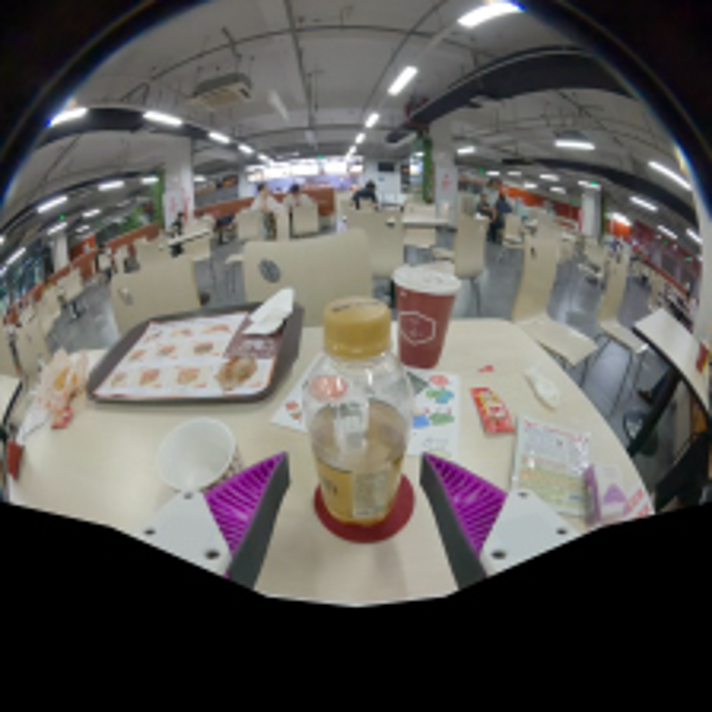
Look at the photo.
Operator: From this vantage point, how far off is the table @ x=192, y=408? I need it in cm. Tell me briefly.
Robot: The range from the camera to the table @ x=192, y=408 is 31.6 cm.
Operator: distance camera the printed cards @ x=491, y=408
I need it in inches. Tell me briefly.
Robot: Seen from the camera, the printed cards @ x=491, y=408 lies at a depth of 12.3 in.
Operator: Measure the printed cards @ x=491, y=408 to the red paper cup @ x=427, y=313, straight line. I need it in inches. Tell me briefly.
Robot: The distance of the printed cards @ x=491, y=408 from the red paper cup @ x=427, y=313 is about 5.6 in.
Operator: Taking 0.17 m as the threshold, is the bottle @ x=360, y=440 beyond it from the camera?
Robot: no
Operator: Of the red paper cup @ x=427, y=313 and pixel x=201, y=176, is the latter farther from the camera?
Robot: yes
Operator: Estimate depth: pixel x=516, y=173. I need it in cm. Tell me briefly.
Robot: From the lens, pixel x=516, y=173 is about 543.7 cm away.
